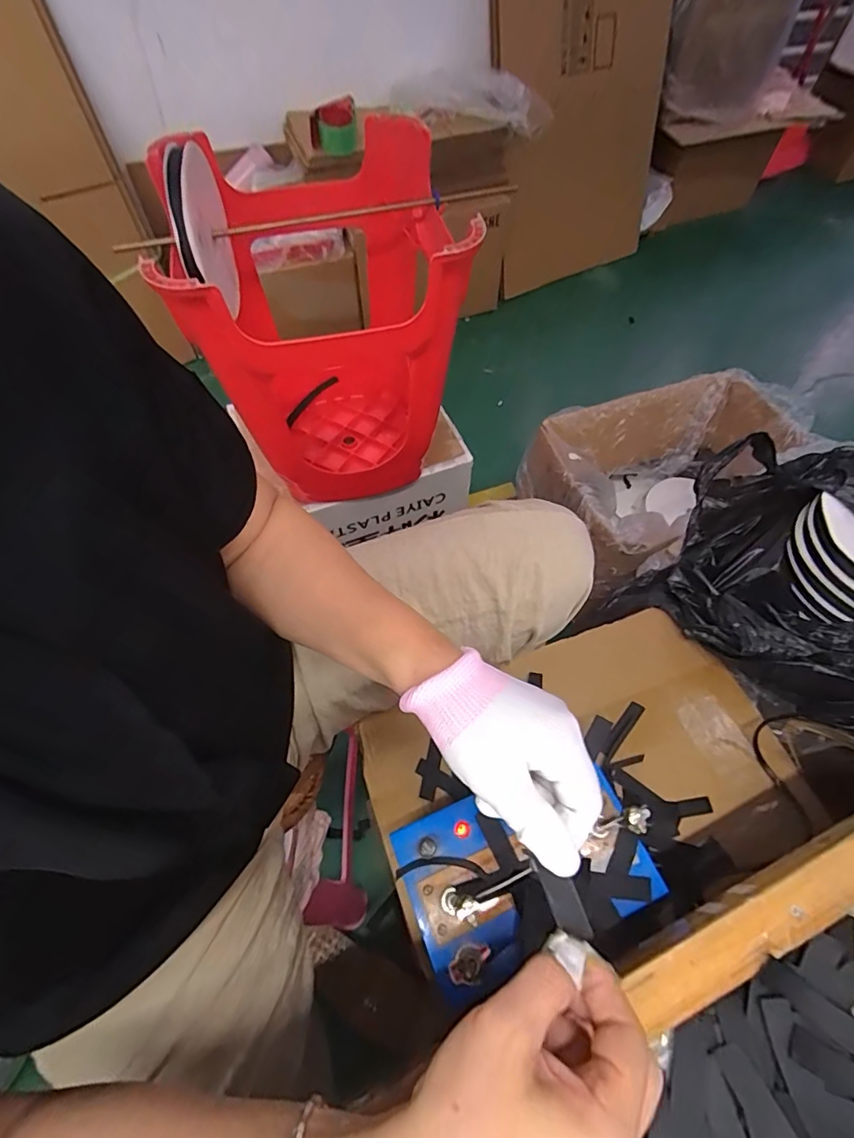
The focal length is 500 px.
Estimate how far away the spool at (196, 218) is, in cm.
65.2
